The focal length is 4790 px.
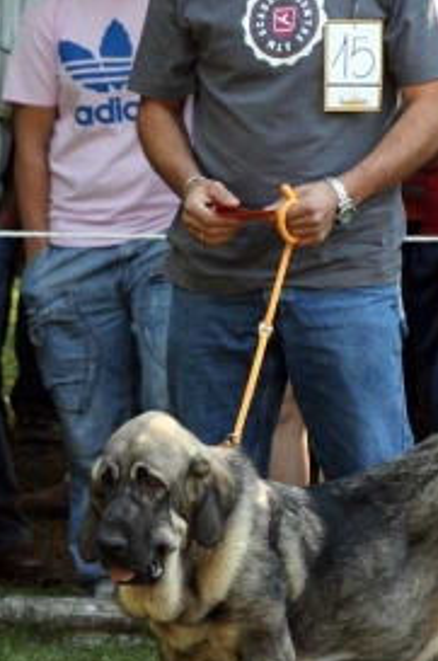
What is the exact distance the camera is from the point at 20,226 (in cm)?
1638

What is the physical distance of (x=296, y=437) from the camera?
15.0 meters

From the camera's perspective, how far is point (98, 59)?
15.7 meters

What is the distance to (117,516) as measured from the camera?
1056 cm

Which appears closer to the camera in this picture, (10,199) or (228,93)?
(228,93)

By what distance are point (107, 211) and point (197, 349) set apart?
3.74m

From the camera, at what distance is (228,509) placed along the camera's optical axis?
1100cm

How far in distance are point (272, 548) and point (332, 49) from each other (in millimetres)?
1200

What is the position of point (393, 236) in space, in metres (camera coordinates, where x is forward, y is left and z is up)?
(11.88, -0.43, 0.23)

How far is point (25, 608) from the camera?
1554 centimetres

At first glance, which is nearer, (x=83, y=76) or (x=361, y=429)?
(x=361, y=429)

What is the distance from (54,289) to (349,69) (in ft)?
14.2

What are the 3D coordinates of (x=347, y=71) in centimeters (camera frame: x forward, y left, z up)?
(1148, -31, 62)

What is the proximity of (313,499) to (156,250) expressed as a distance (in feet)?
13.4

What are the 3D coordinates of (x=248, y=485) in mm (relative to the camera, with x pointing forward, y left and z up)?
(11187, -68, -362)

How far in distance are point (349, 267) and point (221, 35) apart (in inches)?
25.5

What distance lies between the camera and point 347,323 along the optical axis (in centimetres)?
1166

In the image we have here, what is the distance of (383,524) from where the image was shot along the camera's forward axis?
11692mm

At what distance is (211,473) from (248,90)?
1.19 m

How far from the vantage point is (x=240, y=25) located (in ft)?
37.8
